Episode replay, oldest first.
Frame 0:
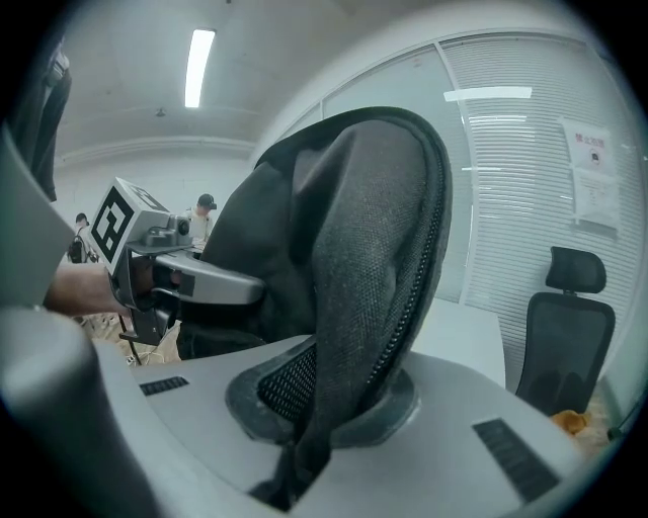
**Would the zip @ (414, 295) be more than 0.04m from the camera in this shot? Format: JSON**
{"answer": true}

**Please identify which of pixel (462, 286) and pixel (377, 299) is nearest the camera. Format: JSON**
{"answer": "pixel (377, 299)"}

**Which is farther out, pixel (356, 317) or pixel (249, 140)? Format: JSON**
{"answer": "pixel (249, 140)"}

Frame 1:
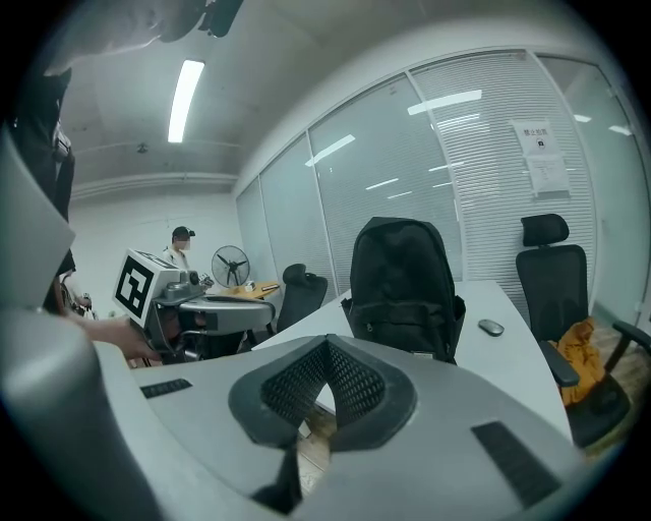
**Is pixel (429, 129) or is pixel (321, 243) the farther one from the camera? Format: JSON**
{"answer": "pixel (321, 243)"}

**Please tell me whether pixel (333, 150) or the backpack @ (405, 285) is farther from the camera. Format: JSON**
{"answer": "pixel (333, 150)"}

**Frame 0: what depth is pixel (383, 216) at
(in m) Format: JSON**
{"answer_m": 0.065}

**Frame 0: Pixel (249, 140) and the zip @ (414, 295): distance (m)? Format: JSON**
{"answer_m": 3.532}

